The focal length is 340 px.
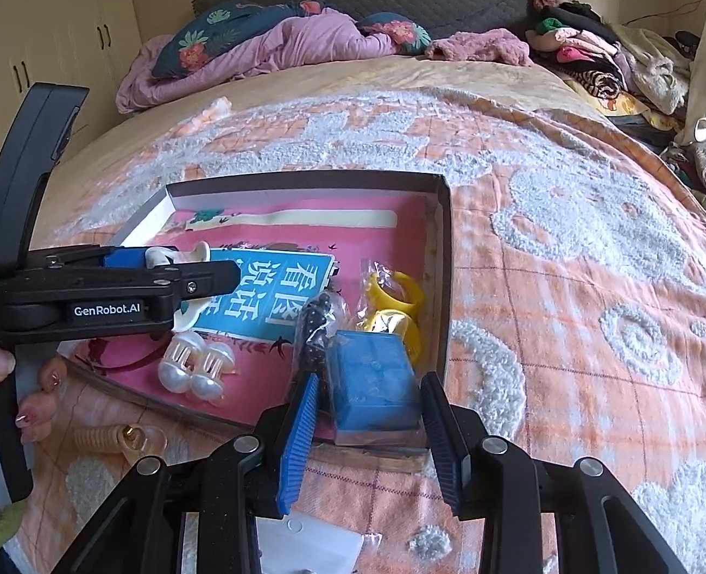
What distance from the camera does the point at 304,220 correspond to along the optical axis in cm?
30.0

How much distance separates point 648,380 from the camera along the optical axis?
0.472ft

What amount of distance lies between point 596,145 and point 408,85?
0.47 metres

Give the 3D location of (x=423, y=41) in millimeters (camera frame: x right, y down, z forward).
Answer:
(285, -1048, 1116)

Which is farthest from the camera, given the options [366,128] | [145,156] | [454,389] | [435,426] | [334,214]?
[145,156]

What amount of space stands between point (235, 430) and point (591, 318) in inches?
8.96

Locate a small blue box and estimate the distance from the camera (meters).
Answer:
(372,361), 0.120 meters

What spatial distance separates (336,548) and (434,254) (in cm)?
19.6

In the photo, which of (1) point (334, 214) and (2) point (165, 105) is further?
(2) point (165, 105)

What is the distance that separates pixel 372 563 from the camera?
115 mm

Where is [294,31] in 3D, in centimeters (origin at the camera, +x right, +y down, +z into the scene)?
(-26.1, -107.4, 108.4)

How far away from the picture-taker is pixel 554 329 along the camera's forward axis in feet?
0.60

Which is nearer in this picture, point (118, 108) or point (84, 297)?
point (84, 297)

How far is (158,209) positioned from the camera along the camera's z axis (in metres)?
0.33

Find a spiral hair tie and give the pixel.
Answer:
(101, 440)

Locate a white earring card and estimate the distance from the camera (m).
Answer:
[313,556], 0.115 m

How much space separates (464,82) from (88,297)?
2.989 feet

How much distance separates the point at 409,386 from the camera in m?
0.11

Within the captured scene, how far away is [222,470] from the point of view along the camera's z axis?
0.208ft

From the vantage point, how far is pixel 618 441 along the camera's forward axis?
0.408 feet
